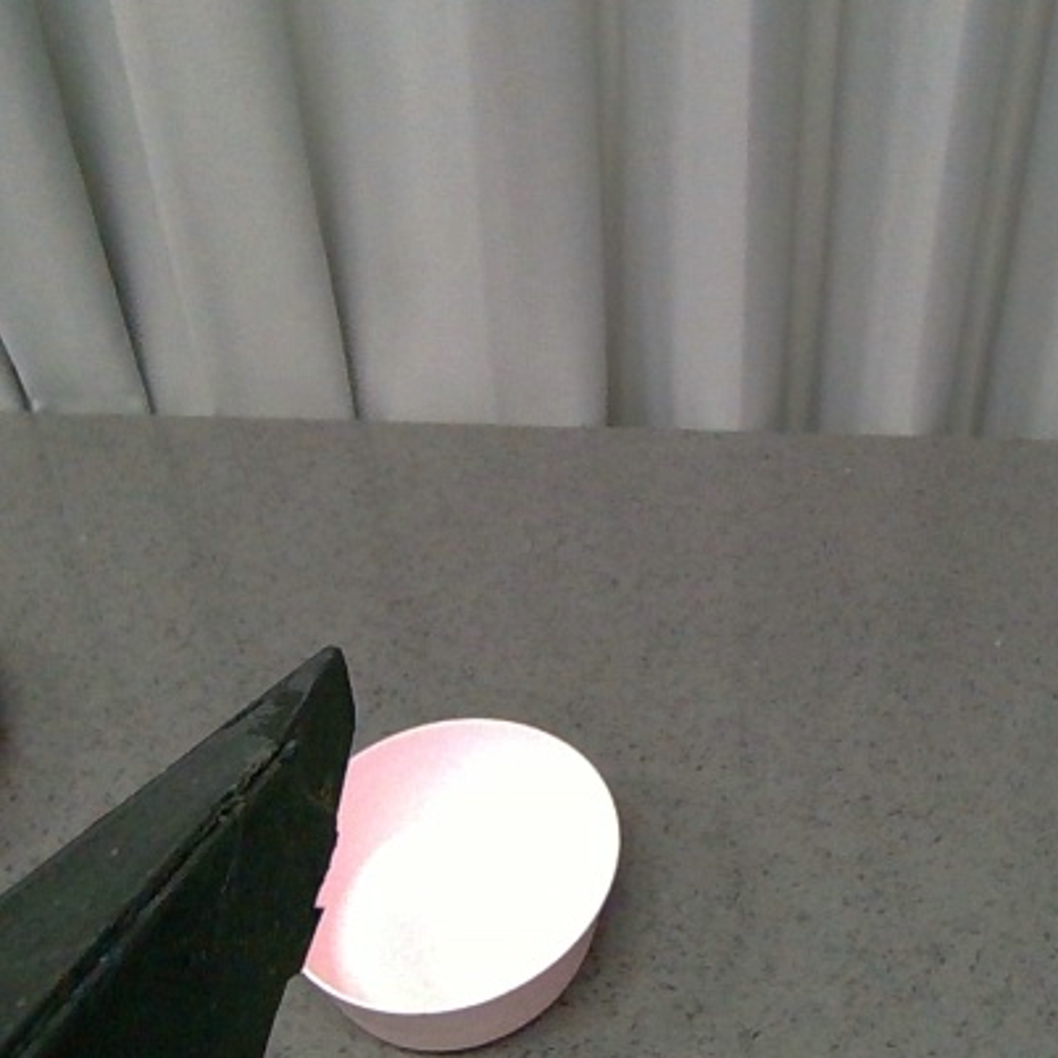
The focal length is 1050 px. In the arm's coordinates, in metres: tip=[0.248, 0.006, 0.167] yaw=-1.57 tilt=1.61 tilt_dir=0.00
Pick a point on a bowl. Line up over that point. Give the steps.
Bowl: pixel (467, 882)
Spot straight below the gripper: below the image
Offset right in the image ≈ -0.094 m
Offset up in the image ≈ 0.201 m
Image right, in the arm's axes = (cos(yaw), sin(yaw)) = (cos(-1.57), sin(-1.57)) = (0.001, -1.000)
Image up, in the arm's axes = (-sin(yaw), cos(yaw)) = (1.000, 0.001)
Move = offset right × image right + offset up × image up = -0.094 × (0.001, -1.000) + 0.201 × (1.000, 0.001) = (0.201, 0.094) m
Goal = tip + move = (0.248, 0.006) + (0.201, 0.094) = (0.449, 0.100) m
Length of the move = √(0.201² + 0.094²) = 0.222 m
Lined up to begin with (within 0.02 m)? 0.222 ≥ 0.02, so no
